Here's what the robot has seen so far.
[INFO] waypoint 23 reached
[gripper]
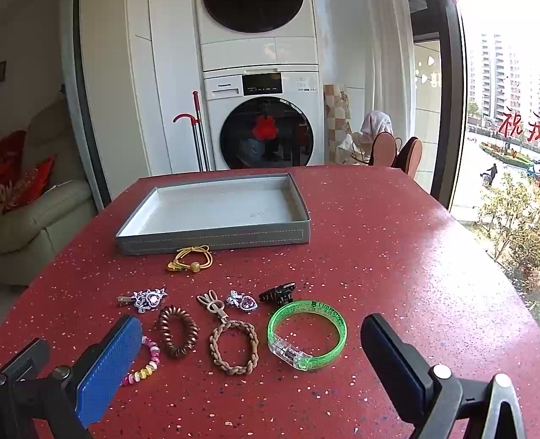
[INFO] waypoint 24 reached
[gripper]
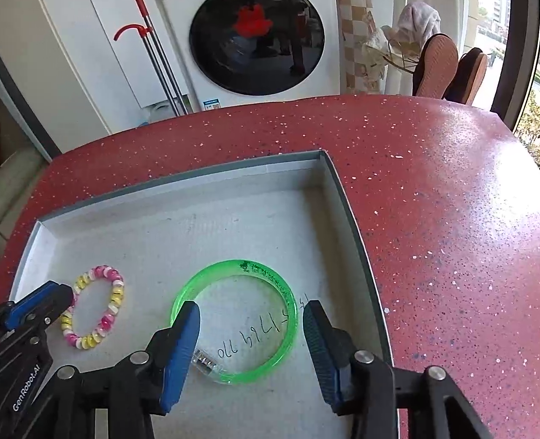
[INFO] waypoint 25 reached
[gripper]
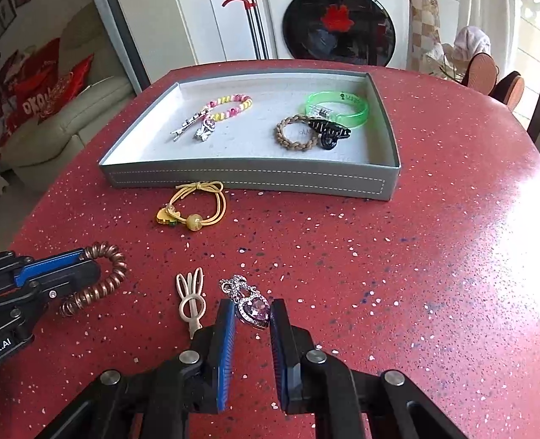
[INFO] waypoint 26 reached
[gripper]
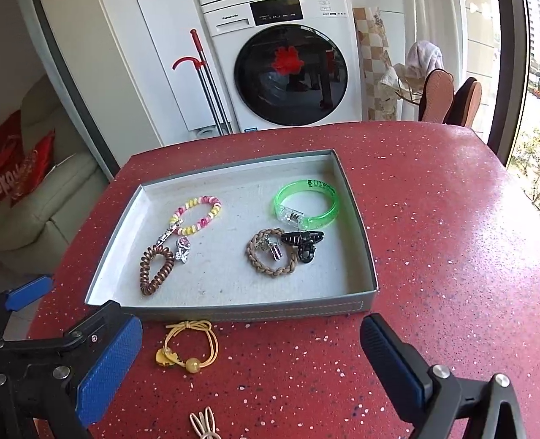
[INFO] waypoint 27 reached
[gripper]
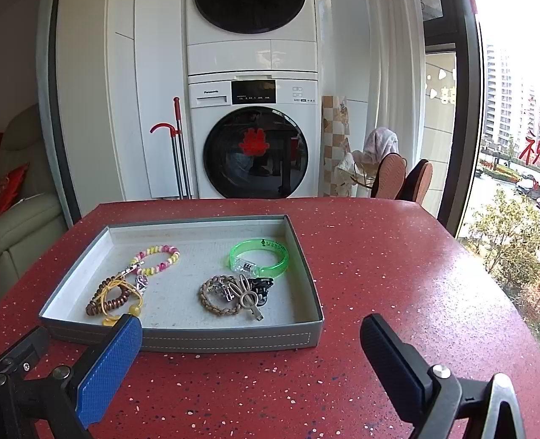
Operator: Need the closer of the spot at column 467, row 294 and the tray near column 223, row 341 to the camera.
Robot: tray near column 223, row 341
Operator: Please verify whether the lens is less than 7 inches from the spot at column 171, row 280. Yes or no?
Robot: no
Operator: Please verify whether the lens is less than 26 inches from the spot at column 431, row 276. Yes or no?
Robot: yes
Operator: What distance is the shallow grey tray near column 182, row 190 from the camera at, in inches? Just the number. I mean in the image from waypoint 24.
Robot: 7.7
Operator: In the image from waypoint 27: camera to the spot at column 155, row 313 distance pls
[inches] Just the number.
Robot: 9.6
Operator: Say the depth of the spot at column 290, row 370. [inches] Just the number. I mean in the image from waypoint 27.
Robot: 7.7
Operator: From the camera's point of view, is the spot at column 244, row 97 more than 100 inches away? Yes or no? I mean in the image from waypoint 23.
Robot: no
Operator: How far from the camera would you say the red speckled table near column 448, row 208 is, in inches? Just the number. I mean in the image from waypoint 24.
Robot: 7.2
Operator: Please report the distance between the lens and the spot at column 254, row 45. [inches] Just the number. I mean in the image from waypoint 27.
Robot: 38.3
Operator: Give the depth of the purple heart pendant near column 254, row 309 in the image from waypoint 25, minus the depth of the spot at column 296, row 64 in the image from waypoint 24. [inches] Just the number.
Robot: -29.9
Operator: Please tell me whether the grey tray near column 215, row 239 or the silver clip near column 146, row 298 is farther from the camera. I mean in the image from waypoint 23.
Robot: grey tray
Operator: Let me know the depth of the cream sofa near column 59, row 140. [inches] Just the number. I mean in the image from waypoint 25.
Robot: 29.2
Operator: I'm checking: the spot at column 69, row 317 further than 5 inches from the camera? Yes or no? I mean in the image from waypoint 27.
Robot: yes
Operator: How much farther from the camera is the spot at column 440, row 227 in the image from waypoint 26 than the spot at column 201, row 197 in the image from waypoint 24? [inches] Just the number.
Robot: 2.0
